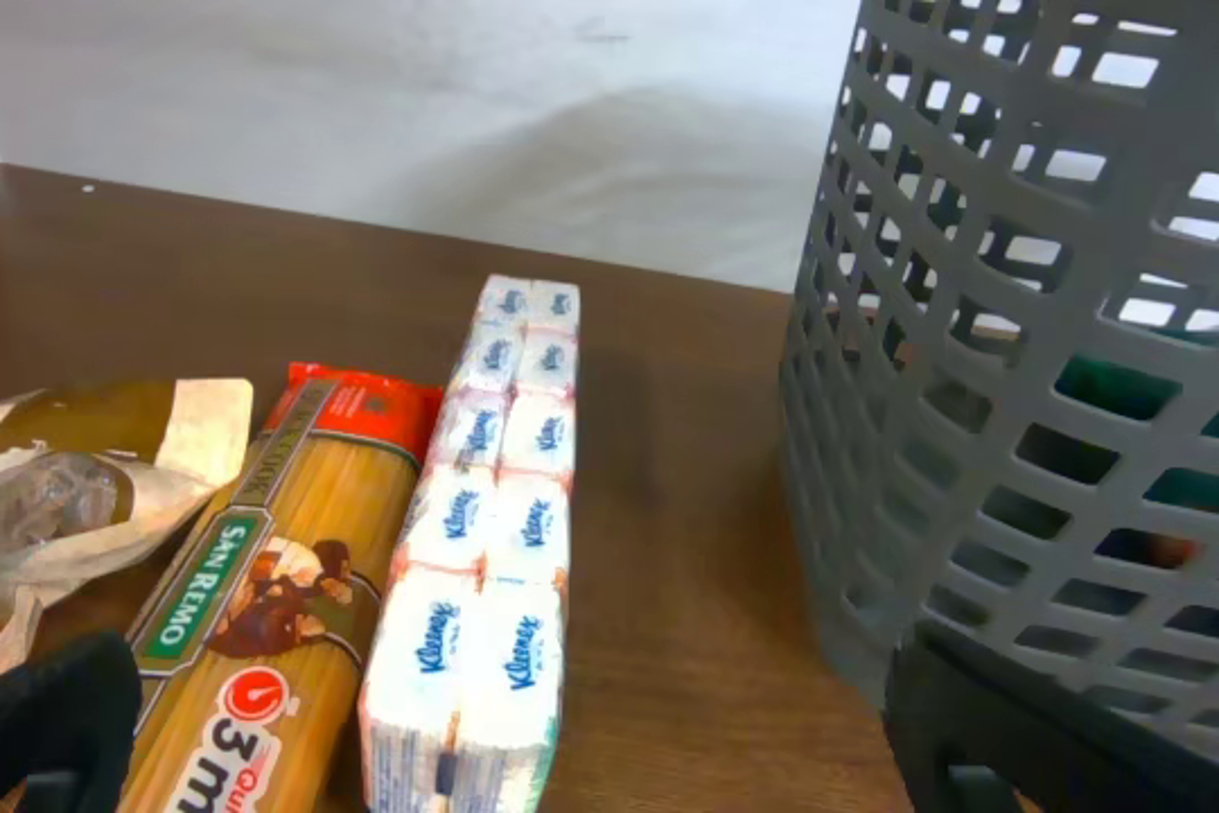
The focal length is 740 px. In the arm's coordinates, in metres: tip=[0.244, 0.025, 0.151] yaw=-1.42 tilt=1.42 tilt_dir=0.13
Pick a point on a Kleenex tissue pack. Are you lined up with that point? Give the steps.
Kleenex tissue pack: at (486, 520)
Spot straight below the gripper: below the image
Gap right in the image: about -0.005 m
Gap up in the image: about 0.124 m
Image right, in the arm's axes = (cos(yaw), sin(yaw)) = (cos(-1.42), sin(-1.42)) = (0.150, -0.989)
Image up, in the arm's axes = (-sin(yaw), cos(yaw)) = (0.989, 0.150)
Move = gap right * image right + gap up * image up = -0.005 * (0.150, -0.989) + 0.124 * (0.989, 0.150) = (0.122, 0.024) m
New position = tip + move = (0.244, 0.025) + (0.122, 0.024) = (0.366, 0.049) m
Length of the move = sqrt(0.122^2 + 0.024^2) = 0.124 m
Lined up (within 0.02 m)? 0.124 >= 0.02, so no
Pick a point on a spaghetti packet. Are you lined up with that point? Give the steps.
Spaghetti packet: at (262, 610)
Spot straight below the gripper: below the image
Gap right in the image: about -0.078 m
Gap up in the image: about 0.110 m
Image right, in the arm's axes = (cos(yaw), sin(yaw)) = (cos(-1.42), sin(-1.42)) = (0.150, -0.989)
Image up, in the arm's axes = (-sin(yaw), cos(yaw)) = (0.989, 0.150)
Move = gap right * image right + gap up * image up = -0.078 * (0.150, -0.989) + 0.110 * (0.989, 0.150) = (0.097, 0.094) m
New position = tip + move = (0.244, 0.025) + (0.097, 0.094) = (0.341, 0.119) m
Length of the move = sqrt(0.097^2 + 0.094^2) = 0.135 m
Lined up (within 0.02 m)? 0.135 >= 0.02, so no
